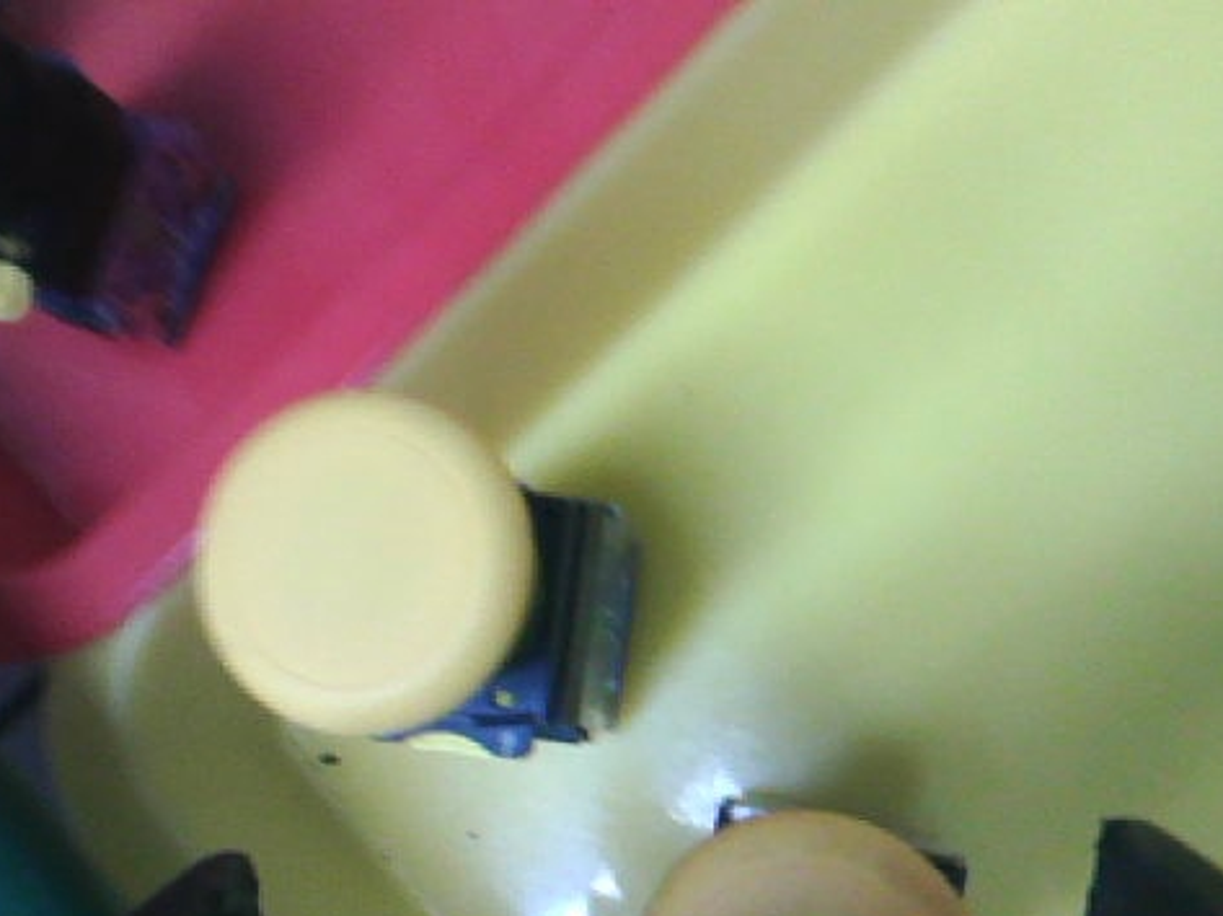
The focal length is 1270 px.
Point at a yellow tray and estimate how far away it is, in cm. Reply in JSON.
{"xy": [1025, 360], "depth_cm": 20.8}
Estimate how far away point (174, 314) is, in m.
0.228
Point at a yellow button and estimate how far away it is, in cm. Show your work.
Location: (365, 570)
Edges: (365, 394), (365, 733)
Size in the image = 733 - 394 = 339 px
Actual size ≈ 3.8 cm
Depth = focal length · actual size / size in the image = 1270 · 3.8 / 339 = 14.2 cm
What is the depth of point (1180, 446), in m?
0.202
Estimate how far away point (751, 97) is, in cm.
20.2
